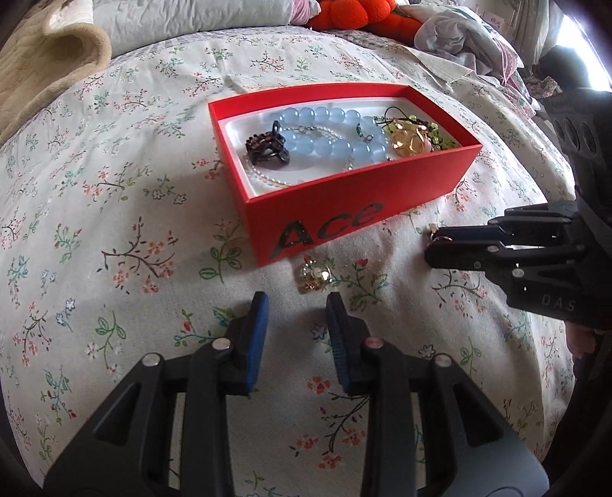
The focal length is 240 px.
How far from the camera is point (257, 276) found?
0.130 metres

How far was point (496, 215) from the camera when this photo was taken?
6.75 inches

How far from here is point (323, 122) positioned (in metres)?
0.145

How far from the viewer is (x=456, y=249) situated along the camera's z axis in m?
0.118

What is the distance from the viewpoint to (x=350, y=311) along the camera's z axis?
12.6 cm

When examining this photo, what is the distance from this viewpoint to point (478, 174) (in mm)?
203

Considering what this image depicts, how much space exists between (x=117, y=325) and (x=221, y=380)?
3.42 inches

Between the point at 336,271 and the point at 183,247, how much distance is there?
9.3 cm

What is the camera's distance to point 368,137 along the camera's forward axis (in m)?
0.136

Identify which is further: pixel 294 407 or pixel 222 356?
pixel 294 407

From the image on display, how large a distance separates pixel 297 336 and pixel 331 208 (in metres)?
0.067

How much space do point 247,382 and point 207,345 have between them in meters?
0.020

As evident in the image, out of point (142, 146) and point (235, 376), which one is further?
point (142, 146)

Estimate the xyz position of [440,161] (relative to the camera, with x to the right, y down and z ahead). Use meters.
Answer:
(0.087, -0.048, 0.116)

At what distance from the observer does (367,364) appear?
70 mm

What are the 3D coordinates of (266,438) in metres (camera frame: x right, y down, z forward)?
(-0.014, 0.095, 0.083)

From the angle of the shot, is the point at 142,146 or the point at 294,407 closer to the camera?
the point at 294,407

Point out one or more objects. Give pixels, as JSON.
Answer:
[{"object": "pearl strand", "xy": [268, 180]}]
